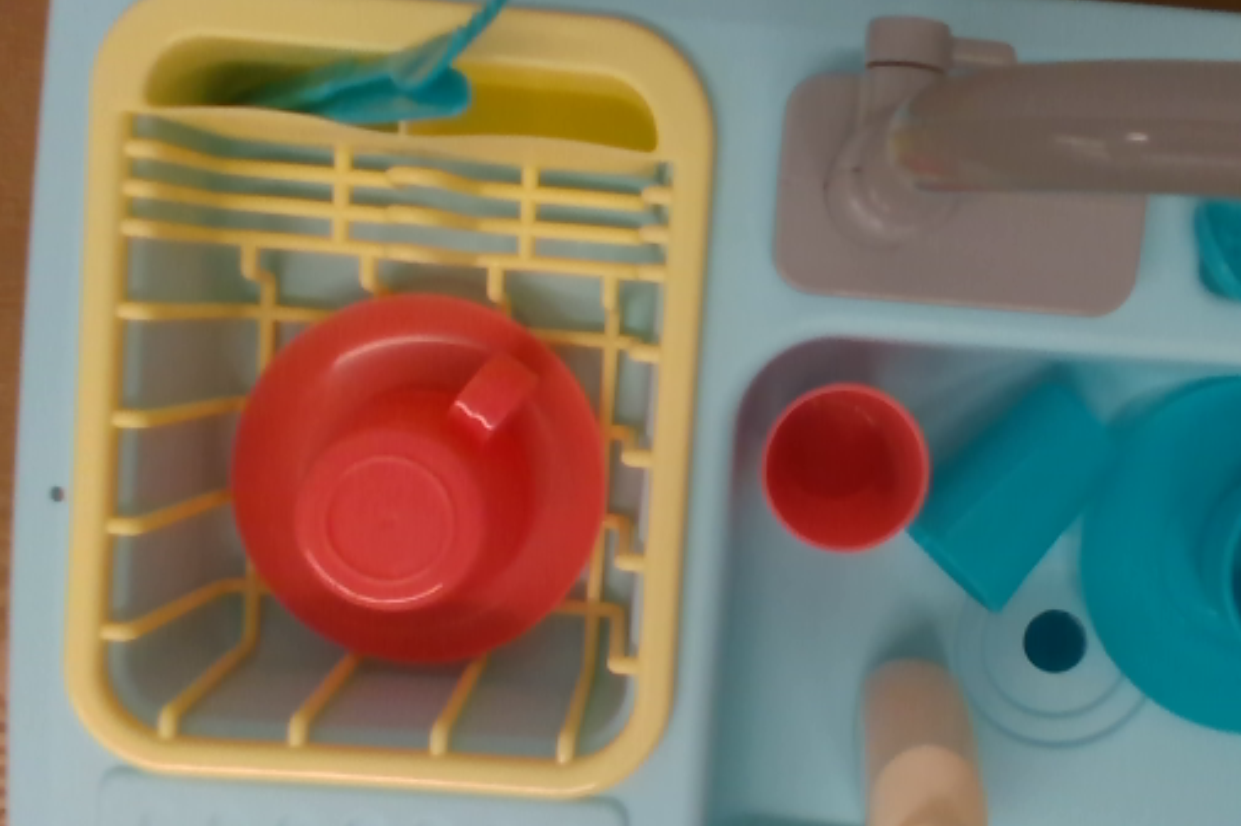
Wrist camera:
### Is there more horizontal room between the drain and the right edge of the photo than between it and the left edge?
No

### Does hugging the left side of the frame give more or less clearance from the cream detergent bottle at <922, 797> than hugging the right side?
More

### To tow the drain further from the centre of the photo, which side of it should the rope be tied to, left or right?
Right

### With 12 o'clock as straight ahead, which is closer to the direction of the cream detergent bottle at <922, 797> for a viewer at the camera looking where it looks: 9 o'clock or 3 o'clock?
3 o'clock

